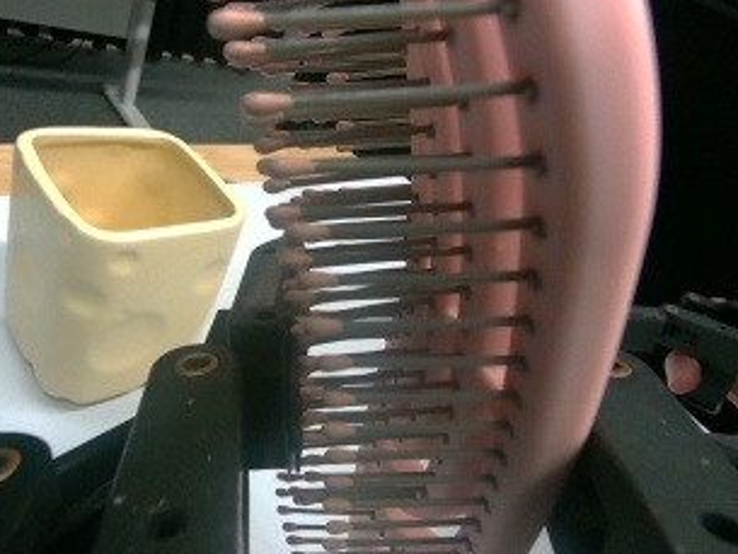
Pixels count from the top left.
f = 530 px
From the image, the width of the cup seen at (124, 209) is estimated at 0.099 m.
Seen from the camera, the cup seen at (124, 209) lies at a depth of 0.283 m.
